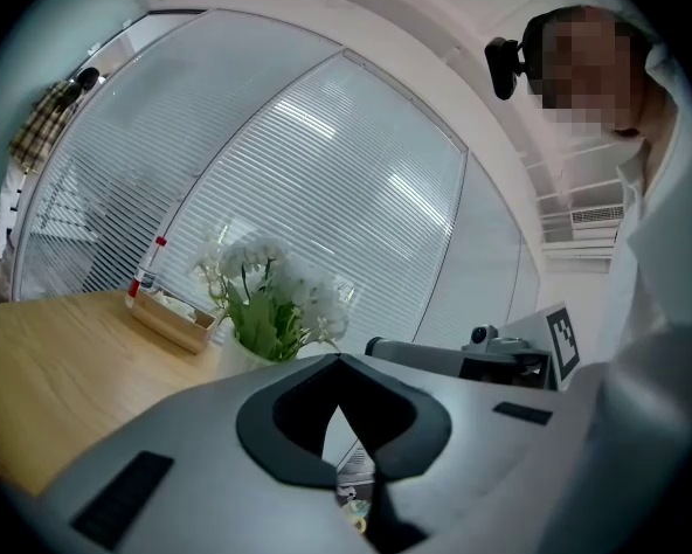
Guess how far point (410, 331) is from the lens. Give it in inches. Around 30.3 in.
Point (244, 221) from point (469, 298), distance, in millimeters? approx 1184 mm
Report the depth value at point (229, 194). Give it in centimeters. About 48.4 cm from the camera.
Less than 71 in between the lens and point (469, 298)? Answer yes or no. yes
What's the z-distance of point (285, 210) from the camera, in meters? 0.560 m or so.
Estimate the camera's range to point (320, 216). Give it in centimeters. About 60.5 cm.
